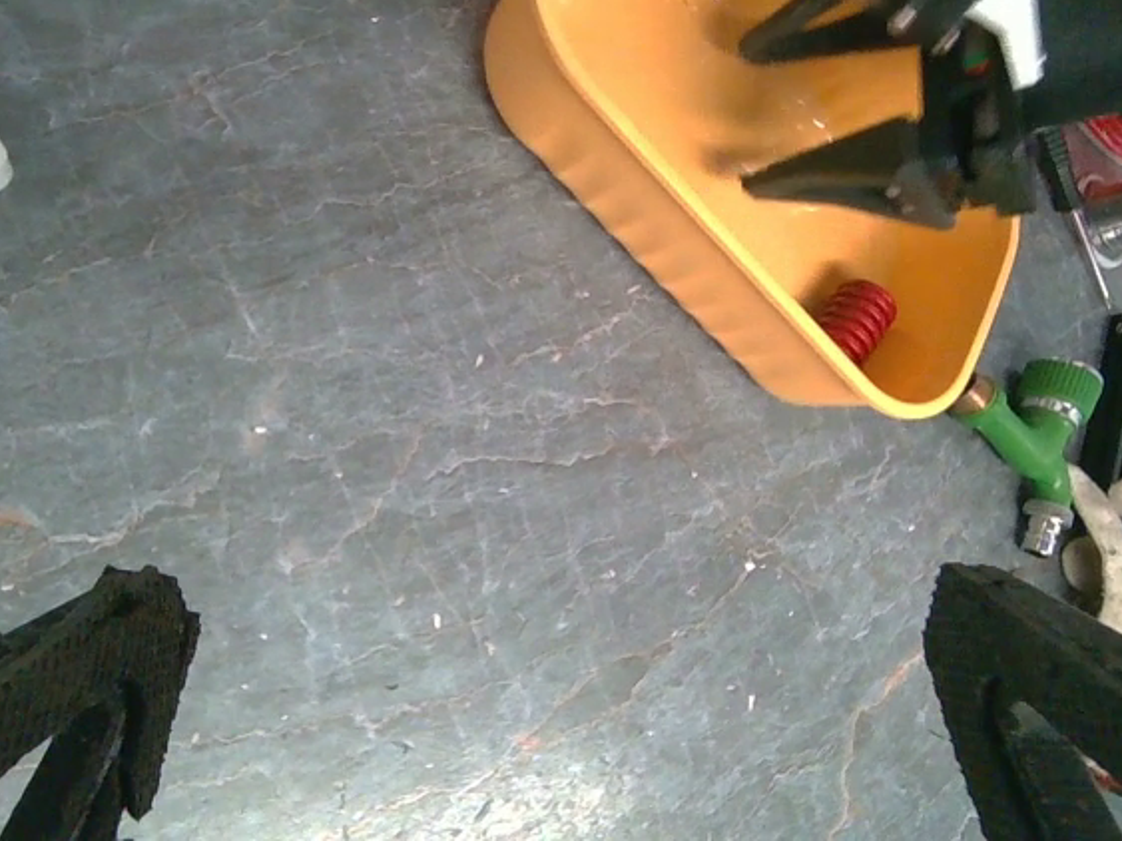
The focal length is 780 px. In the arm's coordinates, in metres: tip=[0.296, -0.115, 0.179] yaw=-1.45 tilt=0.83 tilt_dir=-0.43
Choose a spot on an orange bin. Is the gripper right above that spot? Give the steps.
Orange bin: pixel (618, 78)
Going straight down, the gripper lands at: (297, 591)
Error right in the picture ≈ 0.114 m
Error up in the picture ≈ 0.211 m
Picture right, in the arm's axes = (cos(yaw), sin(yaw)) = (cos(-1.45), sin(-1.45)) = (0.121, -0.993)
Picture up, in the arm's axes = (-sin(yaw), cos(yaw)) = (0.993, 0.121)
Move = error right × picture right + error up × picture up = 0.114 × (0.121, -0.993) + 0.211 × (0.993, 0.121) = (0.223, -0.088) m
Target = tip + move = (0.296, -0.115) + (0.223, -0.088) = (0.519, -0.203) m
Length of the move = √(0.223² + (-0.088)²) = 0.240 m
Lined up (within 0.02 m)? 0.240 ≥ 0.02, so no
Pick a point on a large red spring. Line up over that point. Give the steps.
Large red spring: pixel (857, 313)
Going straight down, the gripper lands at: (297, 591)
Error right in the picture ≈ 0.227 m
Error up in the picture ≈ 0.117 m
Picture right, in the arm's axes = (cos(yaw), sin(yaw)) = (cos(-1.45), sin(-1.45)) = (0.121, -0.993)
Picture up, in the arm's axes = (-sin(yaw), cos(yaw)) = (0.993, 0.121)
Move = error right × picture right + error up × picture up = 0.227 × (0.121, -0.993) + 0.117 × (0.993, 0.121) = (0.144, -0.211) m
Target = tip + move = (0.296, -0.115) + (0.144, -0.211) = (0.440, -0.326) m
Length of the move = √(0.144² + (-0.211)²) = 0.255 m
Already lined up (within 0.02 m)? 0.255 ≥ 0.02, so no
